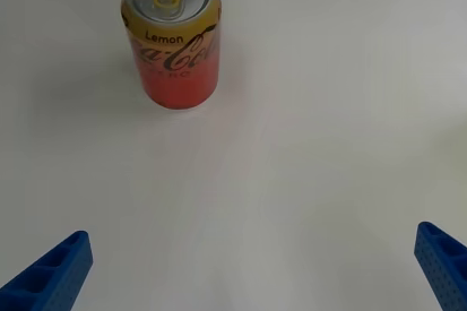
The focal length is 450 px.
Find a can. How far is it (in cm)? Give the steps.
Position in the image: (173, 34)
Opposite edges: (128, 32), (219, 32)
Size in the image = 219 - 128 = 91 px
Real size ≈ 5.9 cm
Depth = focal length · real size / size in the image = 450 · 5.9 / 91 = 29.2 cm
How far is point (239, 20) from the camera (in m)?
0.418
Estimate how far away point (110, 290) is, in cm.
30.7
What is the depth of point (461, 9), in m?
0.453
